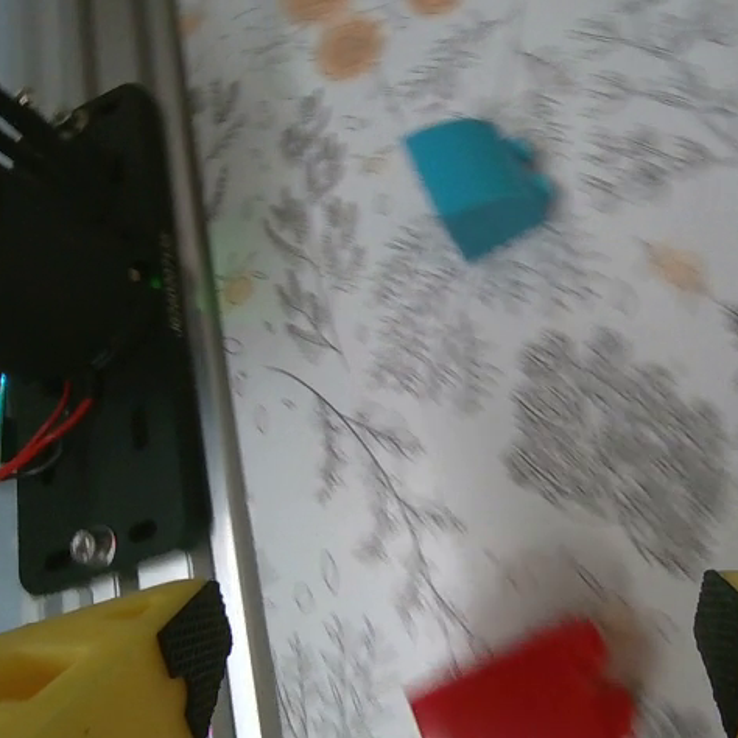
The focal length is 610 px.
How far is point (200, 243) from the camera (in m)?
0.232
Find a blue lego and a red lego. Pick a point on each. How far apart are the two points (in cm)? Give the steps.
Blue lego: pixel (481, 187), depth ≈ 17.0 cm
Red lego: pixel (528, 704), depth ≈ 12.9 cm
Difference across the image ≈ 12.3 cm
Depth difference = 17.0 - 12.9 = 4.1 cm
Distance = √(difference across the image² + depth difference²) = √(12.3² + 4.1²) = 13.0 cm
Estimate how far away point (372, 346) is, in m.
0.199
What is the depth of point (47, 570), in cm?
20.2
